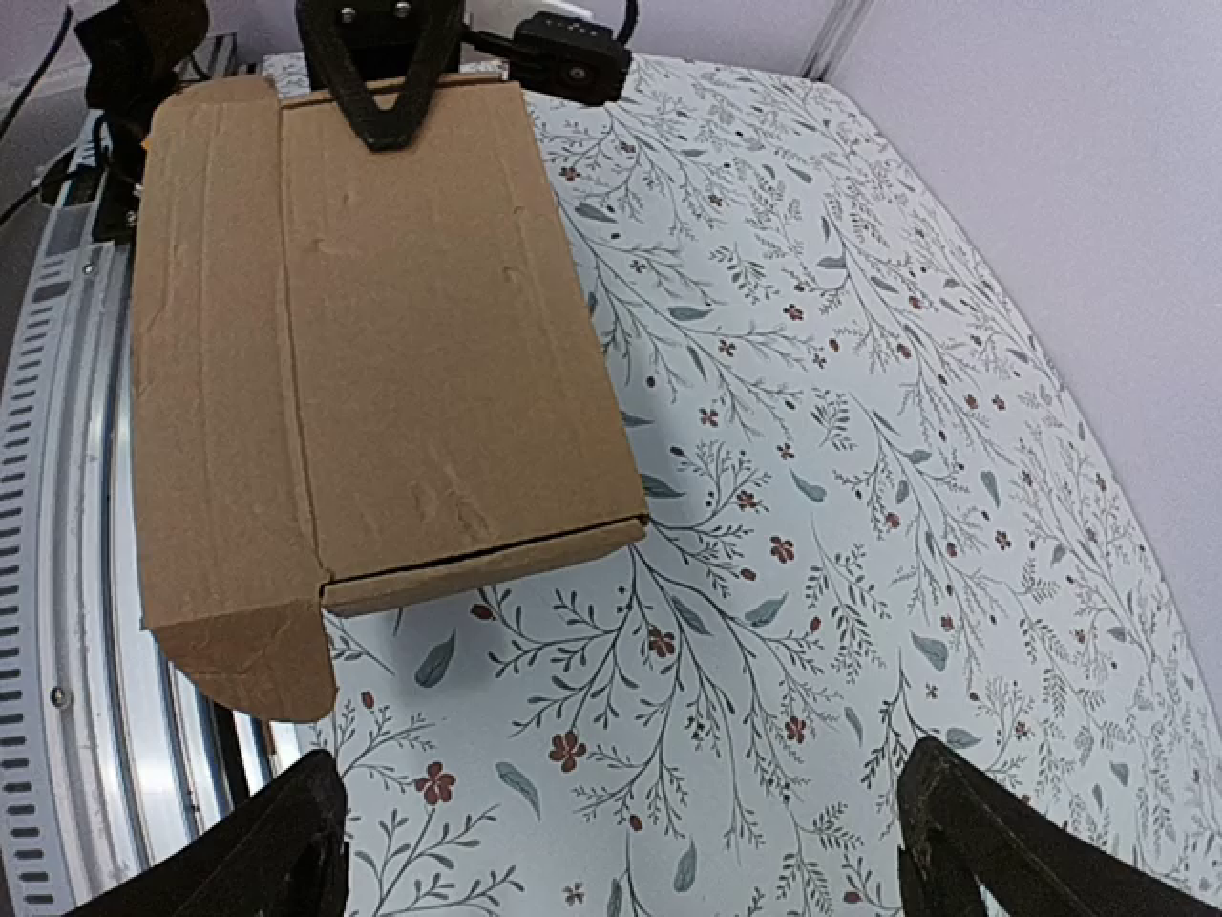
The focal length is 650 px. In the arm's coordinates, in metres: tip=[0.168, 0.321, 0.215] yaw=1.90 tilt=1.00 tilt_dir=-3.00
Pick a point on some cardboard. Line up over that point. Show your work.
Cardboard: at (379, 425)
Where the gripper would land: (497, 799)
Gap right in the image: about -0.053 m
Gap up in the image: about 0.093 m
Image right, in the arm's axes = (cos(yaw), sin(yaw)) = (cos(1.90), sin(1.90)) = (-0.323, 0.946)
Image up, in the arm's axes = (-sin(yaw), cos(yaw)) = (-0.946, -0.323)
Move = gap right * image right + gap up * image up = -0.053 * (-0.323, 0.946) + 0.093 * (-0.946, -0.323) = (-0.071, -0.080) m
Goal = tip + move = (0.168, 0.321) + (-0.071, -0.080) = (0.097, 0.241) m
Distance to move = sqrt((-0.071)^2 + (-0.080)^2) = 0.107 m
Lined up already (within 0.02 m)? 0.107 >= 0.02, so no
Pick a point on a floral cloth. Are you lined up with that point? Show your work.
Floral cloth: at (892, 553)
Where the gripper would land: (497, 799)
Gap right in the image: about 0.241 m
Gap up in the image: about 0.141 m
Image right, in the arm's axes = (cos(yaw), sin(yaw)) = (cos(1.90), sin(1.90)) = (-0.323, 0.946)
Image up, in the arm's axes = (-sin(yaw), cos(yaw)) = (-0.946, -0.323)
Move = gap right * image right + gap up * image up = 0.241 * (-0.323, 0.946) + 0.141 * (-0.946, -0.323) = (-0.211, 0.182) m
Goal = tip + move = (0.168, 0.321) + (-0.211, 0.182) = (-0.043, 0.503) m
Distance to move = sqrt((-0.211)^2 + 0.182^2) = 0.279 m
Lined up (within 0.02 m)? 0.279 >= 0.02, so no
